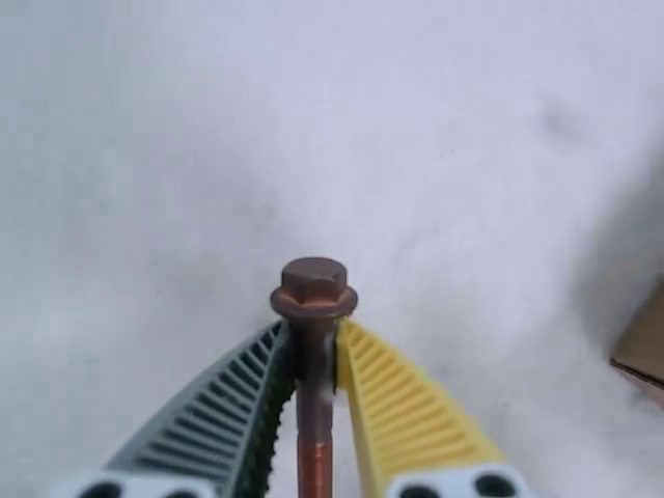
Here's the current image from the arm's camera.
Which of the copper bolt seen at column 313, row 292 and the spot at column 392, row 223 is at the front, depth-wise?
the copper bolt seen at column 313, row 292
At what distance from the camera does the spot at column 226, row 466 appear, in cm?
around 7.8cm
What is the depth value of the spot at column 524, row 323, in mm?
around 165mm
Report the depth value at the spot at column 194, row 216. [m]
around 0.147m
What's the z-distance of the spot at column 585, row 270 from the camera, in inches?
around 6.7in
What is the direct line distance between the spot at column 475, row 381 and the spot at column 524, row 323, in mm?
around 27mm
